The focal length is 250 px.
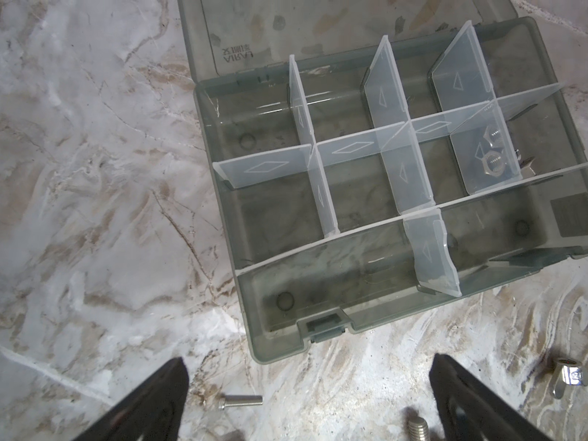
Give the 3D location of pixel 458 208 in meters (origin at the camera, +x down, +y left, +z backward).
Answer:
(-0.011, -0.162, -0.233)

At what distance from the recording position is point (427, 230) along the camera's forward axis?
186mm

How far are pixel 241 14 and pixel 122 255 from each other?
0.797 ft

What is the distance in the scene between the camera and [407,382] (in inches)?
8.24

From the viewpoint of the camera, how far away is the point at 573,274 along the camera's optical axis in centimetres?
22.4

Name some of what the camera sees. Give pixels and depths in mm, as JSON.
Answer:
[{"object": "translucent grey plastic organiser box", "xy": [264, 214], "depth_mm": 230}]

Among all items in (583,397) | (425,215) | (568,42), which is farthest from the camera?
(568,42)

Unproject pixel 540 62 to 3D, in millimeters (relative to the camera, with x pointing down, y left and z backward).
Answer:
(-130, -216, -208)

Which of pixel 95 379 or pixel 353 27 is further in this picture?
pixel 353 27

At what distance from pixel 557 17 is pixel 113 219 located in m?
0.503

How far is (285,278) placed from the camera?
0.222 meters

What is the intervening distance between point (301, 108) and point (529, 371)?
29.9 centimetres

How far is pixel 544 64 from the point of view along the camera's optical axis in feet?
0.674

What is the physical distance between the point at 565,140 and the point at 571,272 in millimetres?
121

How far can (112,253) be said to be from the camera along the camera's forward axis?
8.84 inches

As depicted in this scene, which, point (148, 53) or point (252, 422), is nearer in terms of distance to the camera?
point (252, 422)

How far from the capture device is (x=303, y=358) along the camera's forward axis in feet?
0.697

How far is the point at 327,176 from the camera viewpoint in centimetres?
23.5
